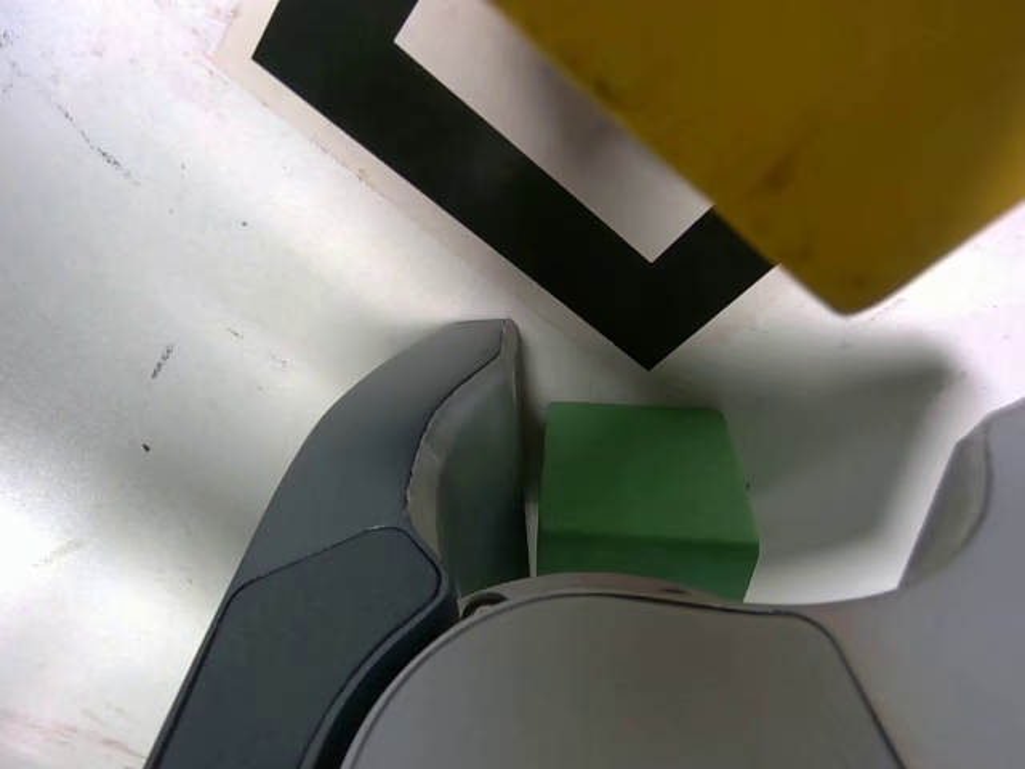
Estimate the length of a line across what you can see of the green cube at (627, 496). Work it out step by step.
Actual span ≈ 3.9 cm
Opposite edges: (539, 490), (750, 506)
Span in the image = √((750 − 539)² + (506 − 490)²) = 212 px
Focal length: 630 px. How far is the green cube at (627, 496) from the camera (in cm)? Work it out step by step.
Distance from the camera = focal length × actual span / span in the image = 630 × 3.9 / 212 = 11.6 cm
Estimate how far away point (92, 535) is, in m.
0.189
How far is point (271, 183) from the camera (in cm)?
12.0
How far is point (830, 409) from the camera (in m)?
0.138
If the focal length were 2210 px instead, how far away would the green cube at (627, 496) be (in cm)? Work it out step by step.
Distance from the camera = focal length × actual span / span in the image = 2210 × 3.9 / 212 = 40.7 cm
